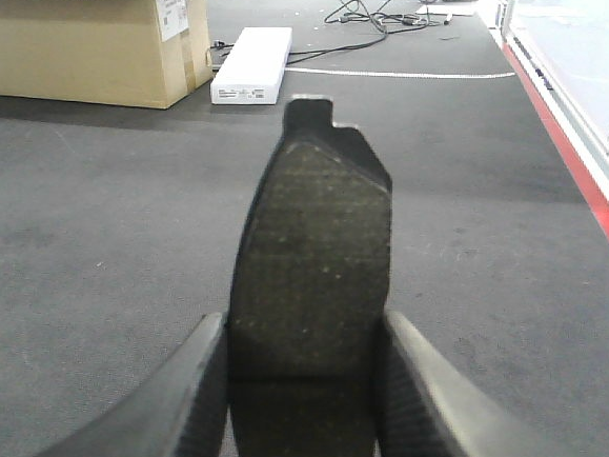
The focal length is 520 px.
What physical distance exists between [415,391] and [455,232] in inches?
23.88

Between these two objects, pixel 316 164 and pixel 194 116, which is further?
pixel 194 116

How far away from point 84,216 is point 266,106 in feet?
1.647

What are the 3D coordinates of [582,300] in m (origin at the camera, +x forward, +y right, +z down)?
(0.553, 0.292, 0.076)

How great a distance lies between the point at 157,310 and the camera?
0.546 metres

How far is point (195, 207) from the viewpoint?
28.77 inches

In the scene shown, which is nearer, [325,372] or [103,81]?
[325,372]

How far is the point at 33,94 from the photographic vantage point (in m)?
1.138

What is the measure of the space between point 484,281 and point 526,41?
3.764 feet

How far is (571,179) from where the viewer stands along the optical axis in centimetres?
79.2

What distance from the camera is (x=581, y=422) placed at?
425 mm

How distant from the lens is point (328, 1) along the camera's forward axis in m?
2.276

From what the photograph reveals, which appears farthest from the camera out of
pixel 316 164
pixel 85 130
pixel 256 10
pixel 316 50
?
pixel 256 10

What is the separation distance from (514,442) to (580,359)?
0.473m

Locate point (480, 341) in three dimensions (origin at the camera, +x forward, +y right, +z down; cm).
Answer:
(50.3, 16.8, 10.8)

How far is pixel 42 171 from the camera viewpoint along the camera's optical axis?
83.8cm

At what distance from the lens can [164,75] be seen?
3.443 feet

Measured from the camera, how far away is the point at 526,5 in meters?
1.544

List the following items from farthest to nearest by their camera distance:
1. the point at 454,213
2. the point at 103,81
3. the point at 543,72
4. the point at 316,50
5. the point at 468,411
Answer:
the point at 316,50 → the point at 543,72 → the point at 103,81 → the point at 454,213 → the point at 468,411

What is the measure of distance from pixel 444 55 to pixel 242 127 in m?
0.734

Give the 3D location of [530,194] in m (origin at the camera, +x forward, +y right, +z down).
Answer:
(0.756, 0.327, -0.050)

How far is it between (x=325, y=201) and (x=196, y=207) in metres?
0.635

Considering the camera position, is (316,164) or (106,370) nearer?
(316,164)
